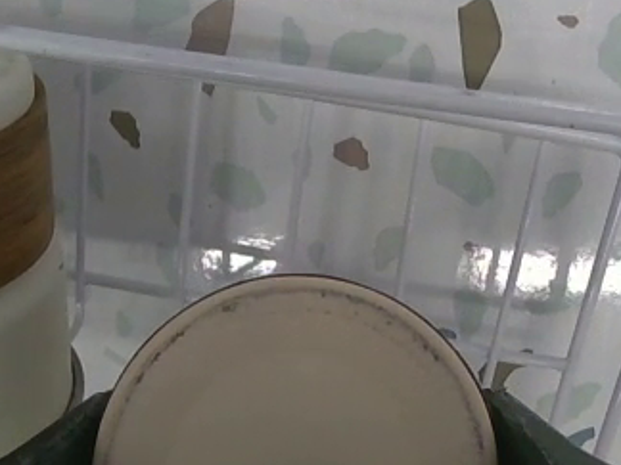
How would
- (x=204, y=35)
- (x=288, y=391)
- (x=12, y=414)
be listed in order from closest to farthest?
1. (x=288, y=391)
2. (x=12, y=414)
3. (x=204, y=35)

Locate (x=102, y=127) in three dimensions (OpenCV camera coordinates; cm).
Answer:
(-6.2, -3.1, 22.8)

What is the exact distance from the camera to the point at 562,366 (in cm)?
22.2

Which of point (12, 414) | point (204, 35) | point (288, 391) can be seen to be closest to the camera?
point (288, 391)

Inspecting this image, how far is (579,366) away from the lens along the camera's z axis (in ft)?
0.73

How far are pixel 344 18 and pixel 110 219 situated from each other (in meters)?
0.10

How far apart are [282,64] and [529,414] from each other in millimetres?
125

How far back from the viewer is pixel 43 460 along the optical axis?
0.11 meters

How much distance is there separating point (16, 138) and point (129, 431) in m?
0.06

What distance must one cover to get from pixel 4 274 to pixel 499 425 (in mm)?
96

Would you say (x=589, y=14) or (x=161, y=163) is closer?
(x=589, y=14)

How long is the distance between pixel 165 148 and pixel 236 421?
128 millimetres

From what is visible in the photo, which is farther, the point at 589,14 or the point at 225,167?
the point at 225,167

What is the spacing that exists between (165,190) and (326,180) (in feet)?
0.16

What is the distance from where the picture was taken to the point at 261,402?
113mm

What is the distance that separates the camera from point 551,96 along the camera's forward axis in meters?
0.20

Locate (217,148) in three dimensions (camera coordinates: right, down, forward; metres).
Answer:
(-0.027, -0.024, 0.223)

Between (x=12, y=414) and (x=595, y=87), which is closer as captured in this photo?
(x=12, y=414)

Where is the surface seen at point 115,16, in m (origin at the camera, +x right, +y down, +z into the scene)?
(-0.054, -0.061, 0.217)

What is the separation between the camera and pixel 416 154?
212 mm

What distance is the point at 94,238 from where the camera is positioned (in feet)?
0.79

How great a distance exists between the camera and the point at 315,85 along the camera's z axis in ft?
0.69

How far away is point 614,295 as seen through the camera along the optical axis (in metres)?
0.21
